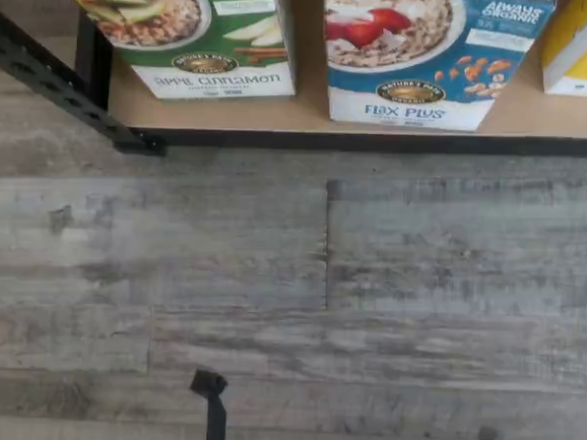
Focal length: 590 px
Depth of the spot at pixel (x=579, y=313) from the viewer?
=> 22.1 inches
In this picture, how far from the camera is the spot at pixel (x=326, y=398)?
=> 22.7 inches
Estimate depth: the spot at pixel (x=526, y=201).
=> 22.8 inches
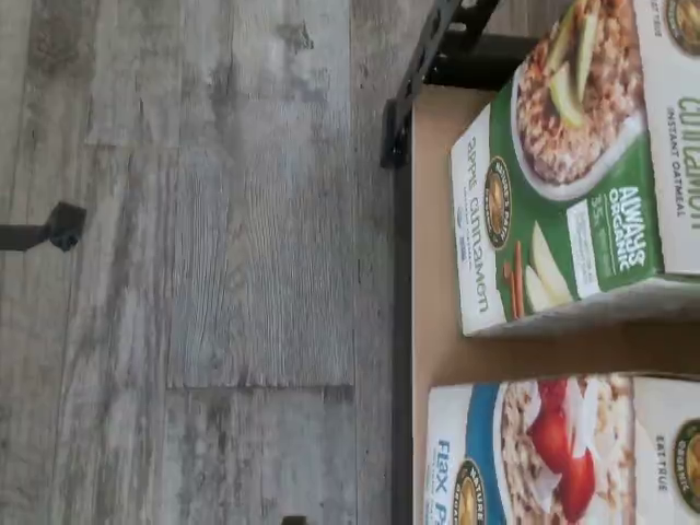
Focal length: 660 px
Depth of the spot at pixel (x=34, y=293) from the viewer?
=> 18.3 inches
In this picture, how far from the camera is the spot at pixel (x=517, y=287)?
=> 12.7 inches
Estimate depth: the spot at pixel (x=658, y=82).
=> 9.2 inches
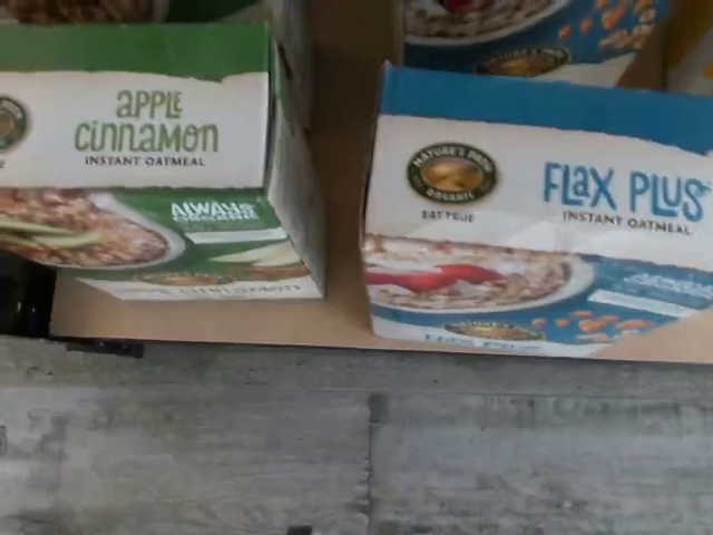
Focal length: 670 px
Depth of the spot at pixel (x=679, y=380) from the viewer?
=> 18.8 inches
In this picture, how far from the camera is the spot at pixel (x=316, y=113)?
=> 17.2 inches
Estimate depth: the spot at pixel (x=305, y=274).
=> 13.4 inches
